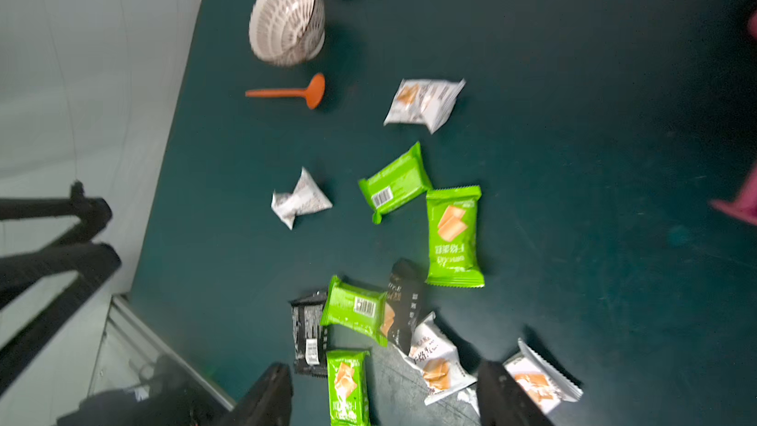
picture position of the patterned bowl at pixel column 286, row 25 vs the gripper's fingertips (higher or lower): Higher
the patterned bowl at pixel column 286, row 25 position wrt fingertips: Left by 12 cm, up by 11 cm, forward by 40 cm
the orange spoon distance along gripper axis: 37 cm
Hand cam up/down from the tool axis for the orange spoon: Up
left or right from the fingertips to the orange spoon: Left
